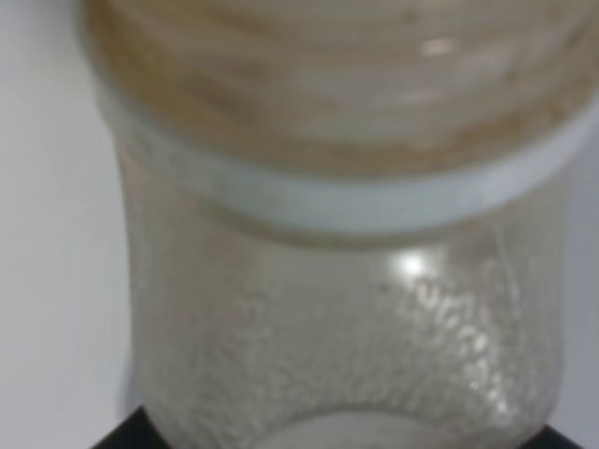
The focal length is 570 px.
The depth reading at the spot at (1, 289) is 21.9 centimetres.
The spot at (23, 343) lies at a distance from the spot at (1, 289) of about 2.9 centimetres.
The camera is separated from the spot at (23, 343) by 23.5 centimetres.
